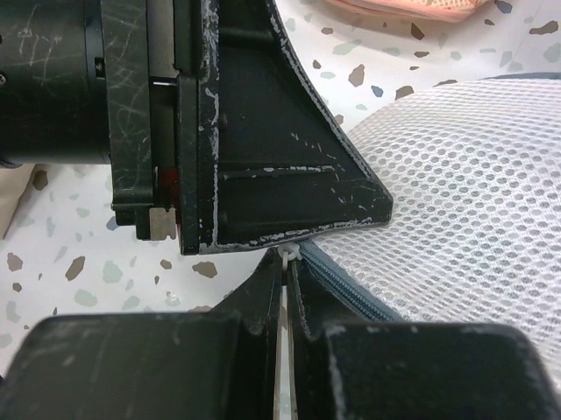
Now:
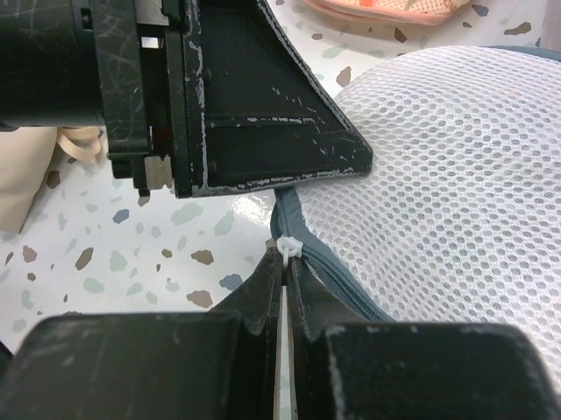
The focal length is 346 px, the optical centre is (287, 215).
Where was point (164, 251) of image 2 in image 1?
[163, 262]
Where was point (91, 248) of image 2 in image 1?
[83, 257]
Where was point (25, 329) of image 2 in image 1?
[11, 345]
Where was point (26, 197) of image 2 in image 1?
[11, 199]
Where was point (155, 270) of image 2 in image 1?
[153, 283]
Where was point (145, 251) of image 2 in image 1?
[142, 261]
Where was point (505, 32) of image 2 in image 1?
[530, 31]
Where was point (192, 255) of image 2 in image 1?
[193, 267]
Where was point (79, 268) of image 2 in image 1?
[69, 278]
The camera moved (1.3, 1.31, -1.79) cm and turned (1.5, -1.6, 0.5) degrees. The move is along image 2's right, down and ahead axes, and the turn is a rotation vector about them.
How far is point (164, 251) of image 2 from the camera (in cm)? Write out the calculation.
Same point in image 1: (163, 262)
Lens distortion: small
Corrected for the turn = (163, 262) rotated by (-1.5, 1.6, -0.5) degrees = (174, 272)
Parallax in y = 272 - 251 = 21 px
Pixels from centre = 272 - 215 = 57 px
Depth = (focal length * move down - pixels from centre * move ahead) / parallax = (346 * 1.31 - 57 * (-1.79)) / 21 = (453.26 - (-102.03)) / 21 = 555.29 / 21 = 26.4 cm
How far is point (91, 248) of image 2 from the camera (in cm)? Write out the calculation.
Same point in image 1: (83, 257)
Lens distortion: small
Corrected for the turn = (83, 257) rotated by (-1.5, 1.6, -0.5) degrees = (96, 267)
Parallax in y = 267 - 248 = 19 px
Pixels from centre = 267 - 215 = 52 px
Depth = (focal length * move down - pixels from centre * move ahead) / parallax = (346 * 1.31 - 52 * (-1.79)) / 19 = (453.26 - (-93.08)) / 19 = 546.34 / 19 = 28.8 cm
